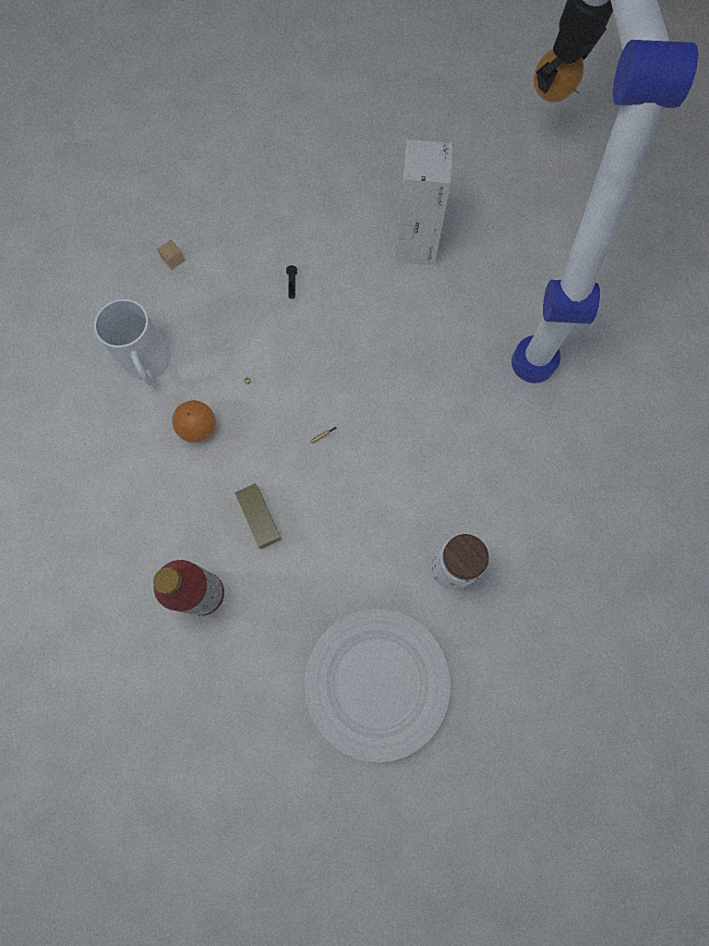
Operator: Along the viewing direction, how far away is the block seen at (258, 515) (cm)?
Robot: 92.1 cm
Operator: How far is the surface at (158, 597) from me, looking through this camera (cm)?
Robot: 78.1 cm
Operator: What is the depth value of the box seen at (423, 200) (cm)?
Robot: 91.5 cm
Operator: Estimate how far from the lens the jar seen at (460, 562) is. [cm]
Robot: 79.6 cm
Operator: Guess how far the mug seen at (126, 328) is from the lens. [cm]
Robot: 98.7 cm
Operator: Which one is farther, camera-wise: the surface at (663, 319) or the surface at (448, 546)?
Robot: The surface at (663, 319)
